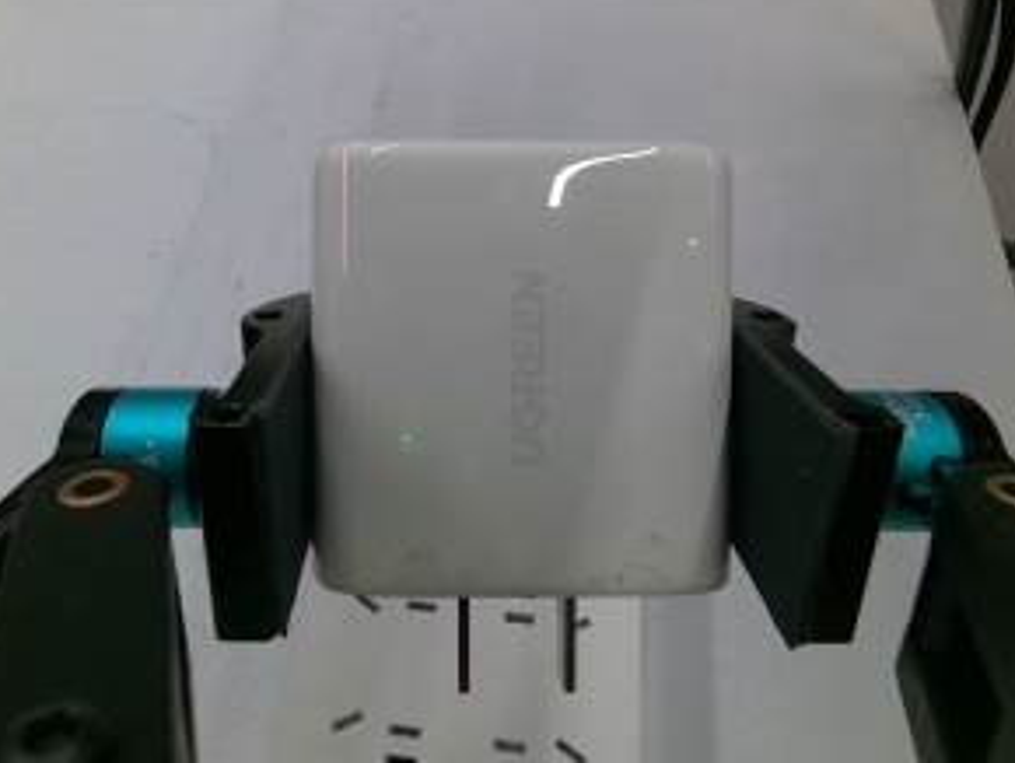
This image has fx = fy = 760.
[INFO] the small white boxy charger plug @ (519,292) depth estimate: 3 in
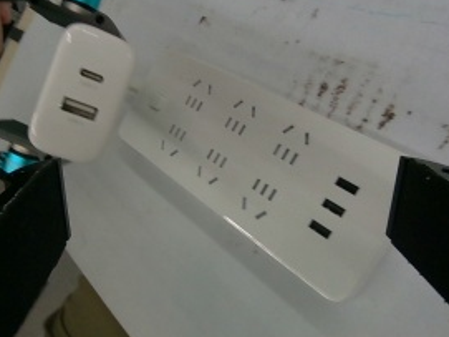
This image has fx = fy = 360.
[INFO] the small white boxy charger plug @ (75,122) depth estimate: 5 in
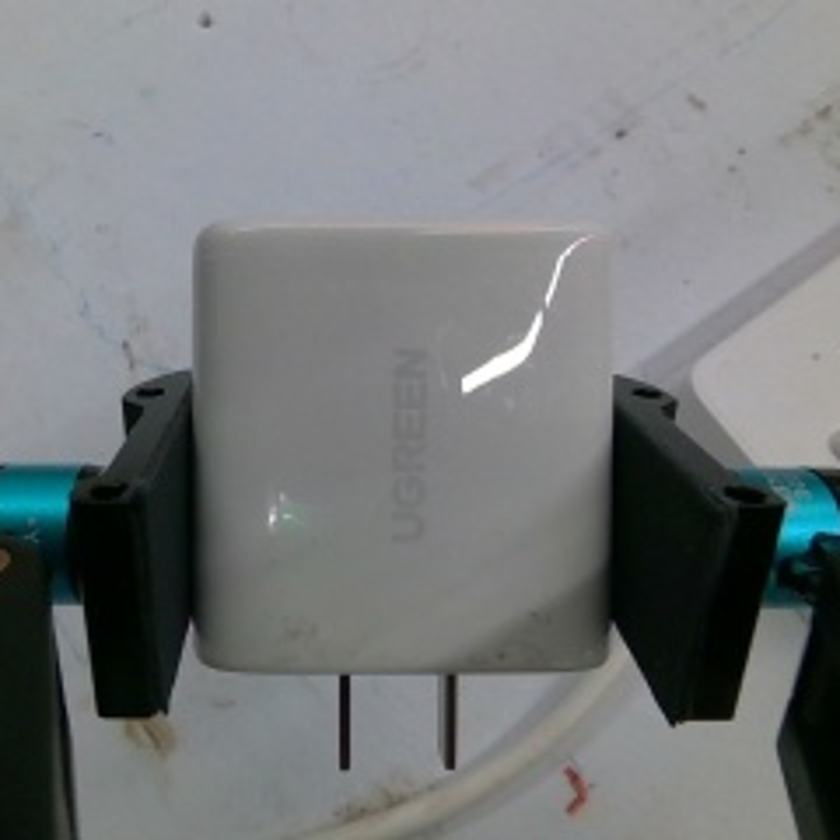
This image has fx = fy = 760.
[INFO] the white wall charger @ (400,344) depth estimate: 4 in
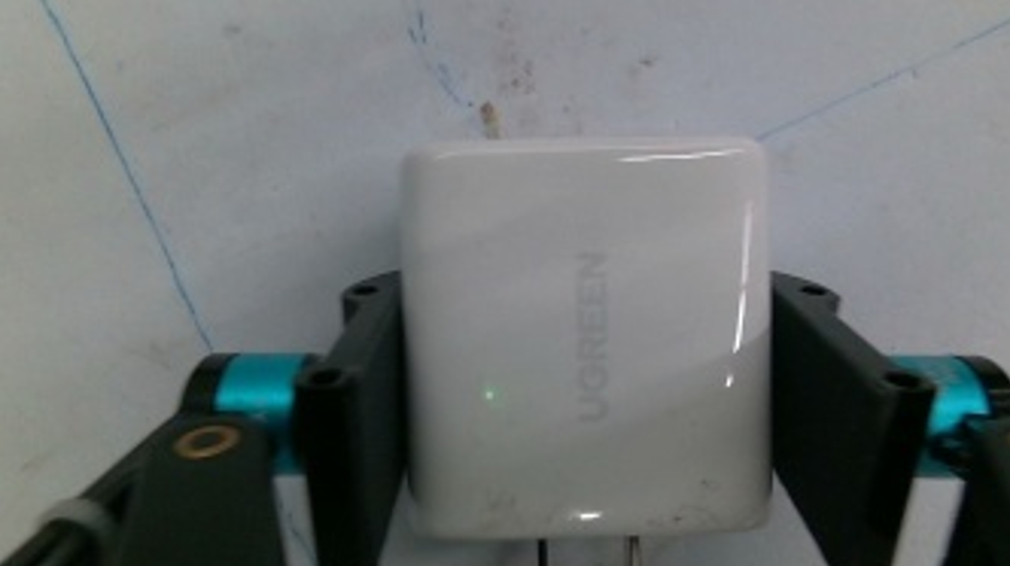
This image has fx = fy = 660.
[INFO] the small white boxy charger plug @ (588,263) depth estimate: 3 in
